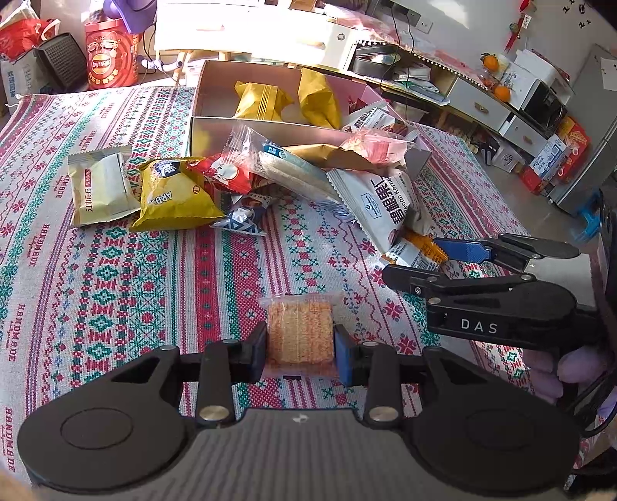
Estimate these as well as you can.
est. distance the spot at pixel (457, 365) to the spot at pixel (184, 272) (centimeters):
16
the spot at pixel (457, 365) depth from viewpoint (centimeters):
8
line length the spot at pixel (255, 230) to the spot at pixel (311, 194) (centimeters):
5
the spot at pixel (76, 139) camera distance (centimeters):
22
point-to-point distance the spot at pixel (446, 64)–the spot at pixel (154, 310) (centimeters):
143
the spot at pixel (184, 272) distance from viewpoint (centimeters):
17
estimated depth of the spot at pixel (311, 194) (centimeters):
21
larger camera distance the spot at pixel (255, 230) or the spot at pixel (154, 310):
spot at pixel (255, 230)
